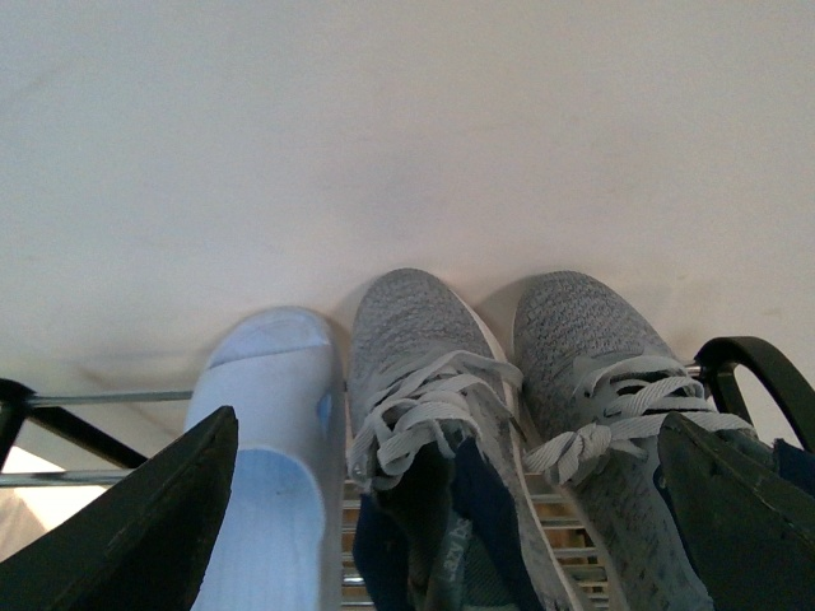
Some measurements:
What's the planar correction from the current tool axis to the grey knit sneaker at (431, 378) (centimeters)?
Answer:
Right 0.2 cm and down 6.4 cm.
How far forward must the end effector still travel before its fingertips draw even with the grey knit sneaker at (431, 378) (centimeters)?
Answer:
Approximately 9.8 cm.
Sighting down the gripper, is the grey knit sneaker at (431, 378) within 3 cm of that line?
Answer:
no
